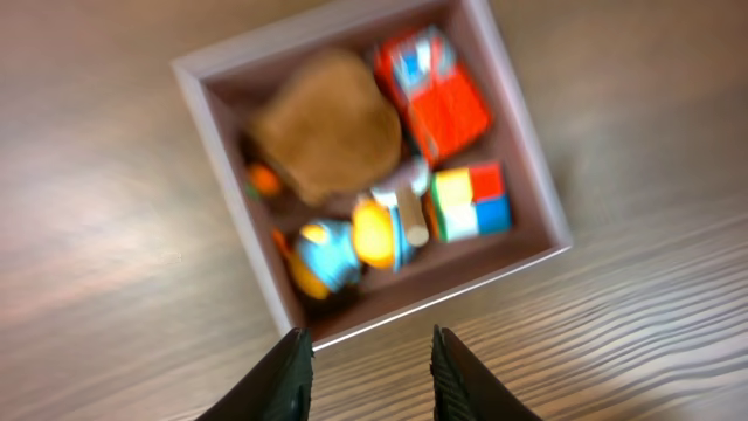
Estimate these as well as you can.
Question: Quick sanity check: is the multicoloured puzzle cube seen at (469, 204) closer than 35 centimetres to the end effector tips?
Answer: Yep.

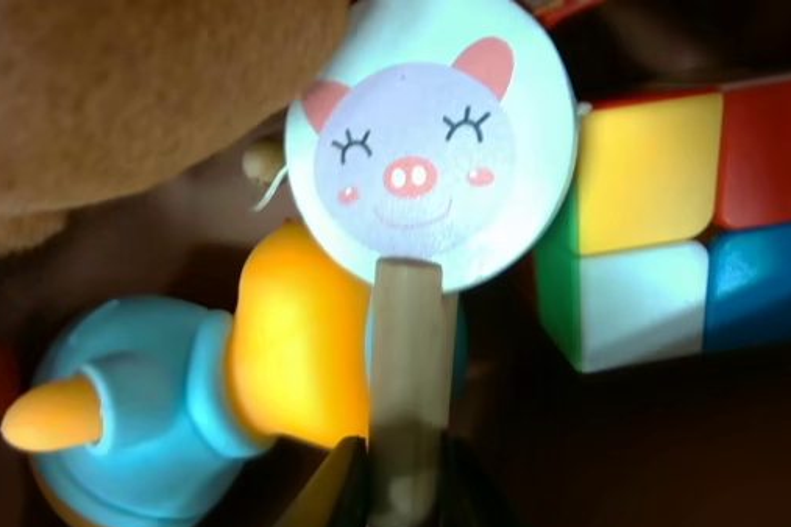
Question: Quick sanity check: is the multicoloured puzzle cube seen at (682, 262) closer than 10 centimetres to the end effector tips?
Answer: Yep.

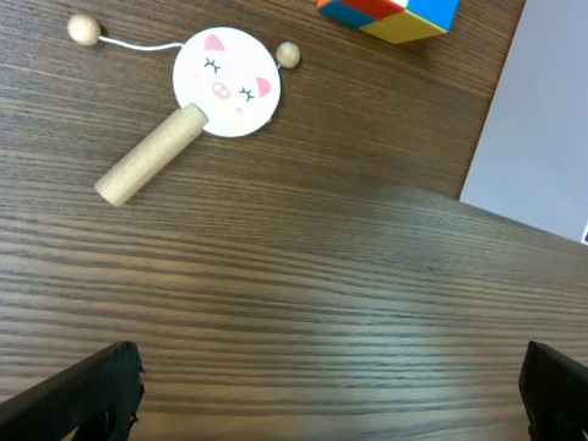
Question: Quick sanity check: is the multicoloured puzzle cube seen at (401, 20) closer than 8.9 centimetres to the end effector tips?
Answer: Nope.

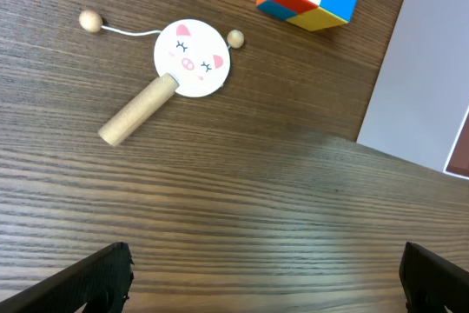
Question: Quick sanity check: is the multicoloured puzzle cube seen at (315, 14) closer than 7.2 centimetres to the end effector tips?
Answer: Nope.

